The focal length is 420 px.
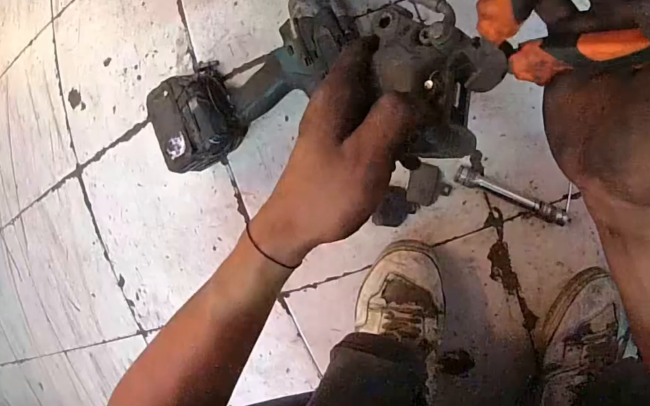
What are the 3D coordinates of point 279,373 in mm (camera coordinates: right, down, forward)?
(-78, 258, 596)

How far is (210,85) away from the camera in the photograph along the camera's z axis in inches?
18.70

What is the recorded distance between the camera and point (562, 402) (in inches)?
16.10

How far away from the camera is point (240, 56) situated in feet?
1.719

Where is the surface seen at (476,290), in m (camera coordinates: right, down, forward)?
(0.189, 0.112, 0.494)

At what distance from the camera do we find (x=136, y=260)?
62.9 cm

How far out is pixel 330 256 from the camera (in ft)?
1.742

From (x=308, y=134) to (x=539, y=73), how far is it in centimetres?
12.9

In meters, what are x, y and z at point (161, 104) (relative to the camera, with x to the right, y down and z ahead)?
(-0.208, -0.118, 0.482)

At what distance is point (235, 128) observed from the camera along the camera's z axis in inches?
19.11

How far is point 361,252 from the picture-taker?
520 millimetres

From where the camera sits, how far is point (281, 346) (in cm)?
58.2

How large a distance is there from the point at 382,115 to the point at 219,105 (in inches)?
12.59

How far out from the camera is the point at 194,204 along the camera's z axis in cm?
57.6
